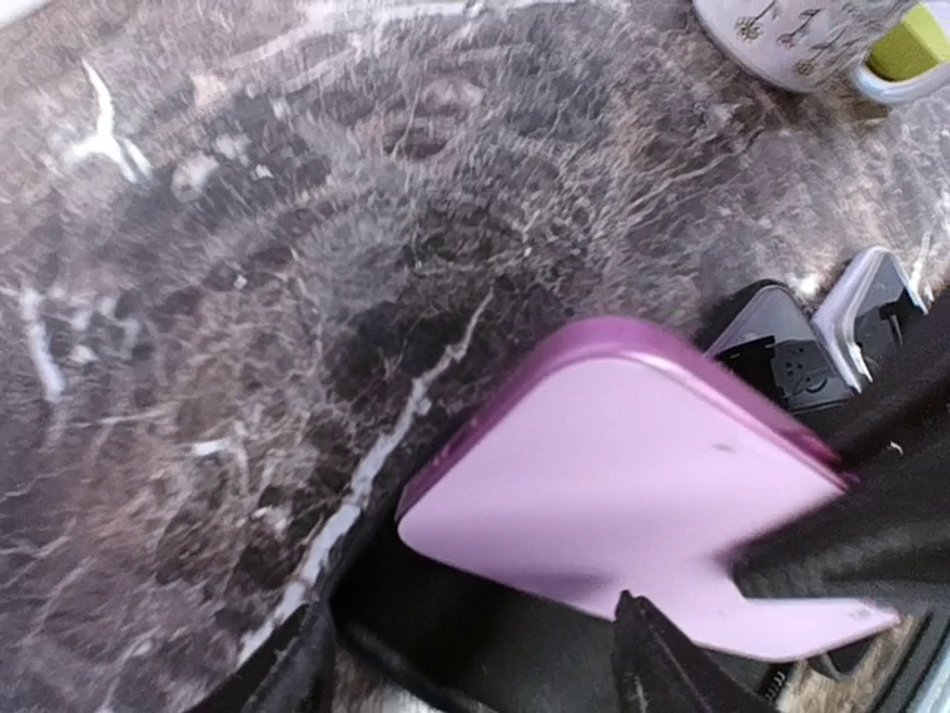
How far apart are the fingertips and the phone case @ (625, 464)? About 4.7 centimeters from the phone case @ (625, 464).
